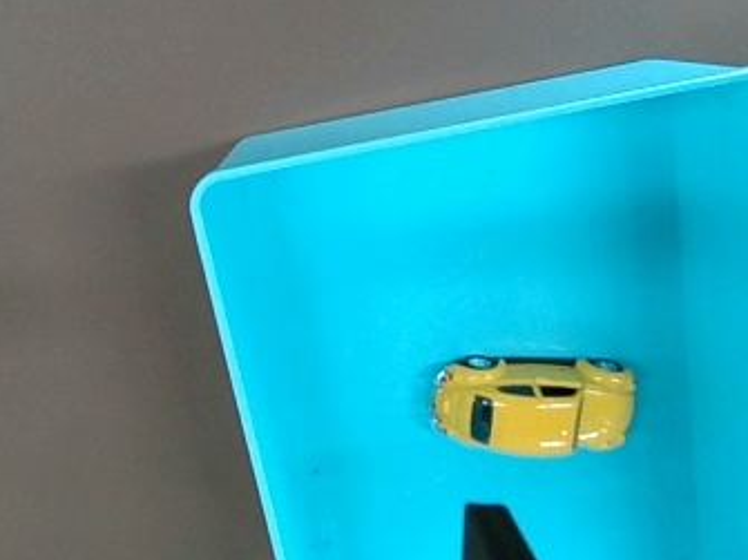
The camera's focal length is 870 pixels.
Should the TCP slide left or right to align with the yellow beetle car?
right
